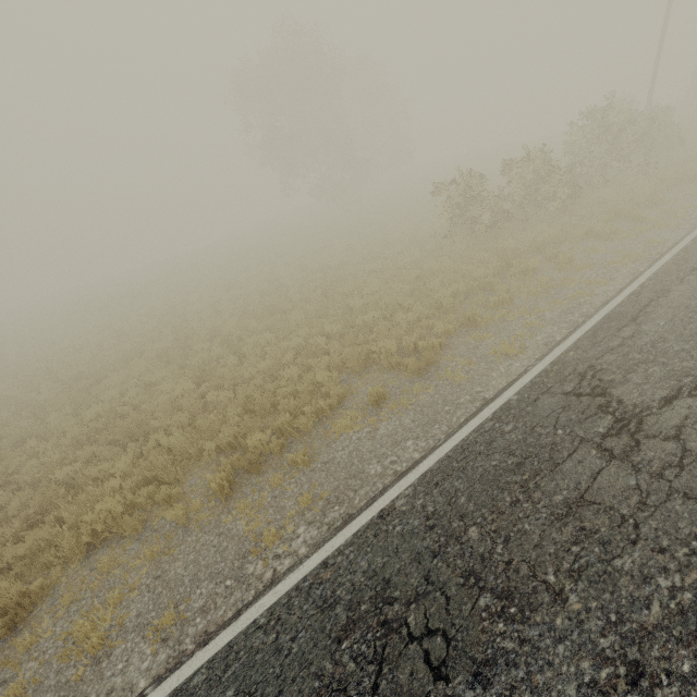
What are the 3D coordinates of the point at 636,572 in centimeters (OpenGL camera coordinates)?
(280, -218, -339)

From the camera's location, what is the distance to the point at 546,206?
46.5ft

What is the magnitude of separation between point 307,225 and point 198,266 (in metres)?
9.79

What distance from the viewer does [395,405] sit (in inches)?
272

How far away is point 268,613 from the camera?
416 cm

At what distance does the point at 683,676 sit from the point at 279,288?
14584 millimetres

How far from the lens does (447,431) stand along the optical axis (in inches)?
235

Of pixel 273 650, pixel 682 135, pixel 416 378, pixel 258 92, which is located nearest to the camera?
pixel 273 650

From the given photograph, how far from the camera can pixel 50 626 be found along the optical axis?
504cm

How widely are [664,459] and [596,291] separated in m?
5.50

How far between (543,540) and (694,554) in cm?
128

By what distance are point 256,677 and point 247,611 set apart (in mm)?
735

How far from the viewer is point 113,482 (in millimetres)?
7211

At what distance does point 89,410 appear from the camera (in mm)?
10141

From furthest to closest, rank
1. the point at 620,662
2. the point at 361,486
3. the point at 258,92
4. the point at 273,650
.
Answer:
1. the point at 258,92
2. the point at 361,486
3. the point at 273,650
4. the point at 620,662

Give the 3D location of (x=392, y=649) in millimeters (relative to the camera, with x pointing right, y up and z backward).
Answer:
(438, -2987, -3457)

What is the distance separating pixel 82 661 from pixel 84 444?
6.24 m

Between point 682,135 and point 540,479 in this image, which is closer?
point 540,479

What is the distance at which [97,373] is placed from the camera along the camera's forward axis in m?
13.1

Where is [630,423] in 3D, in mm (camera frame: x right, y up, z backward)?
(3913, -1037, -4844)

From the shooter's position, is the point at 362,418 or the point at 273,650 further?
the point at 362,418

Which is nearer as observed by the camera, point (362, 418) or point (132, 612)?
point (132, 612)
